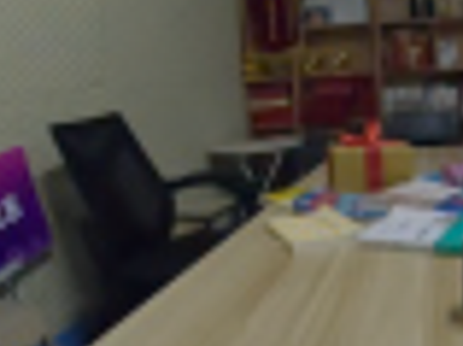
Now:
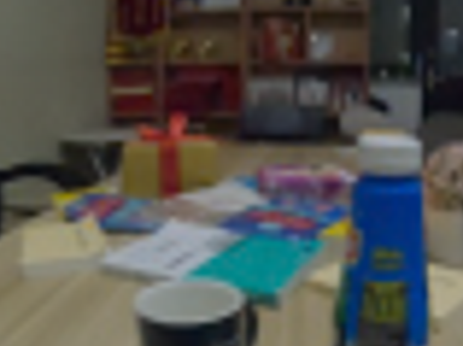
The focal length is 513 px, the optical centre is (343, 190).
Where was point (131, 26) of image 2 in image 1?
[266, 43]
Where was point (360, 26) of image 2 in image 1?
out of view
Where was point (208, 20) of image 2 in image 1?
[339, 34]
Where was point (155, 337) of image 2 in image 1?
out of view
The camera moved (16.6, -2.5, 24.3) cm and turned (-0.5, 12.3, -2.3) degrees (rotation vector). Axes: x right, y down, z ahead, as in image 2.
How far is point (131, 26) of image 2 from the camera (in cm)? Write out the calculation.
In image 1: (266, 43)
Lens distortion: too large to triangulate
Depth ≈ 322.9 cm
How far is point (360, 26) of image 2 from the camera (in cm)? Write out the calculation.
In image 1: out of view, so can't triangulate
Depth ≈ 338.1 cm
